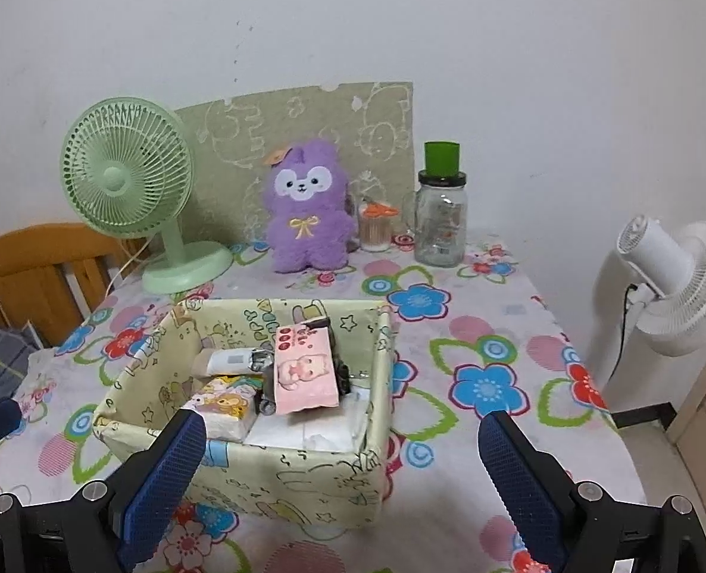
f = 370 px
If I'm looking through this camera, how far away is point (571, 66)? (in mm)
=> About 496 mm.
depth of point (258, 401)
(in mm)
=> About 258 mm.
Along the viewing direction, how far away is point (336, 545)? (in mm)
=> About 206 mm.
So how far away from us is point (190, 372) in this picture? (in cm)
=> About 31.0 cm.
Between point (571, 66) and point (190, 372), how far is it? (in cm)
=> About 76.1 cm.
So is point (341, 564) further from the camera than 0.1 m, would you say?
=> Yes.
